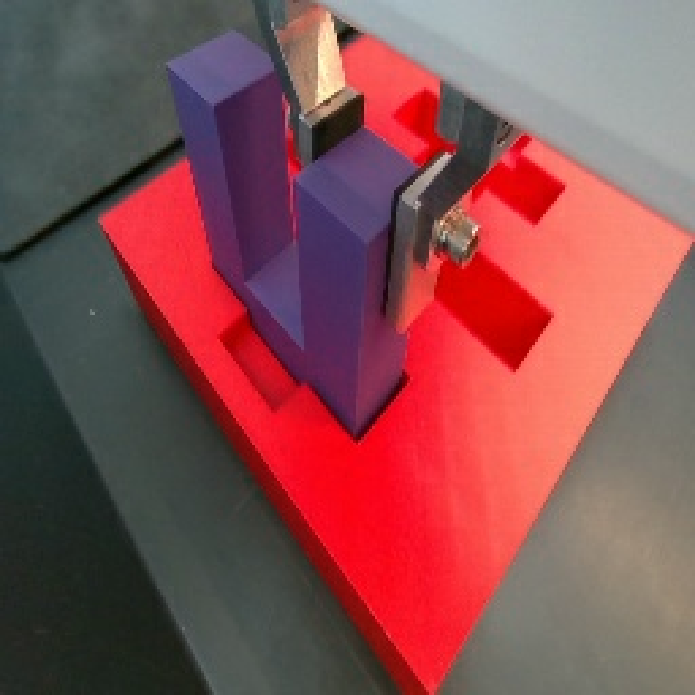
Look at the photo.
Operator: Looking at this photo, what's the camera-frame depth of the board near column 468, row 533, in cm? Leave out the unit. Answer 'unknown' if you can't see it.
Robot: 15.5
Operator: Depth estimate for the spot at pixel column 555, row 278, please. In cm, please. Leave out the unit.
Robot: 20.8
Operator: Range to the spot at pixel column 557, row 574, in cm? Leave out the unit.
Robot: 19.9
